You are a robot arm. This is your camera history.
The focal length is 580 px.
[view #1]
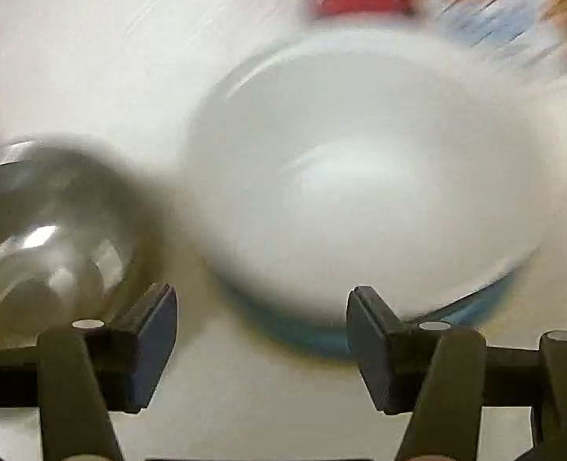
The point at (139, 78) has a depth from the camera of 45 centimetres.
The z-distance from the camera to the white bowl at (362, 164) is 28 centimetres.
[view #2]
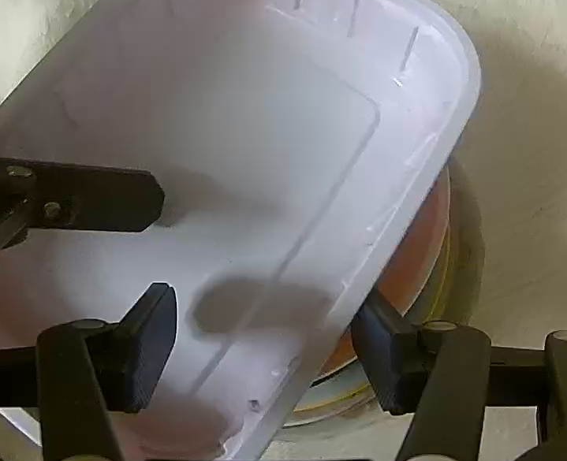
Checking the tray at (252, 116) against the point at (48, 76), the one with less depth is the point at (48, 76).
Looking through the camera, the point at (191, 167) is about 18 centimetres away.
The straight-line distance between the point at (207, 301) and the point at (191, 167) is 4 centimetres.
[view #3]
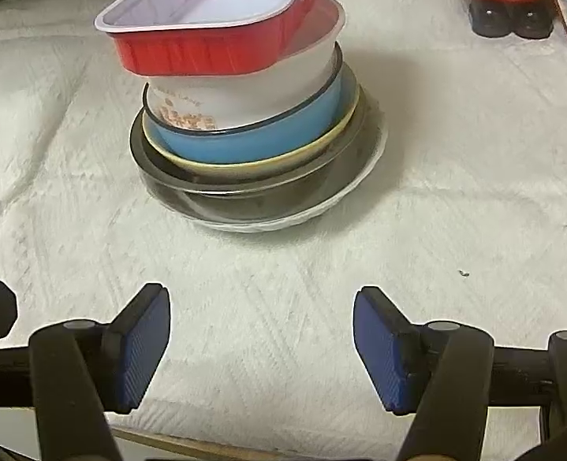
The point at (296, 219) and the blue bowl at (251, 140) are 6 centimetres apart.
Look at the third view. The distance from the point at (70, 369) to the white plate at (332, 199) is 30 centimetres.
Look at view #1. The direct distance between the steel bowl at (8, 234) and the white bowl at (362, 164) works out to 21 centimetres.
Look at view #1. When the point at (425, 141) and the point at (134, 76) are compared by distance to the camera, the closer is the point at (425, 141).
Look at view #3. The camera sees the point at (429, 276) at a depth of 37 centimetres.
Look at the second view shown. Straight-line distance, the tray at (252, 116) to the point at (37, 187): 7 centimetres.
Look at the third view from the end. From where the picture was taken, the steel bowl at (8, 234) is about 33 centimetres away.
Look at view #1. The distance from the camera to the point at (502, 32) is 38 centimetres.
